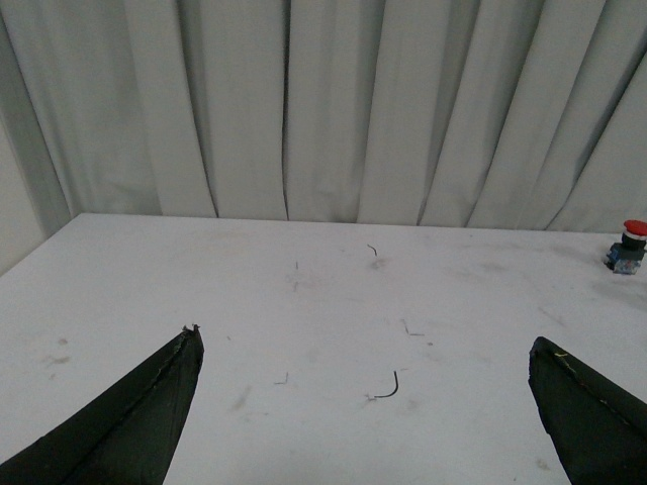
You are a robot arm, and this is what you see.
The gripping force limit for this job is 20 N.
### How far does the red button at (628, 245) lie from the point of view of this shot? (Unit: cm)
59.0

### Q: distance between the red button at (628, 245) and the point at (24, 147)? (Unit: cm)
89.3

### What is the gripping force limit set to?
20 N

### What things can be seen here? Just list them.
white table, grey curtain, red-topped button, two dark gripper fingers

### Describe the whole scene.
A mostly bare white table with dark marks and scuffs stands in front of a pleated grey curtain. A small device with a red top and a dark body sits near the table's right edge. Two dark gripper fingers reach in from the lower left and lower right.

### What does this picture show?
It shows a gripper's view of a nearly empty, marked white table with a small red-topped device at the right and a grey curtain behind.

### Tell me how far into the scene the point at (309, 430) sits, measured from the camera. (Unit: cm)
36.2

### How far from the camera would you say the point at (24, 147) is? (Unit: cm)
57.6

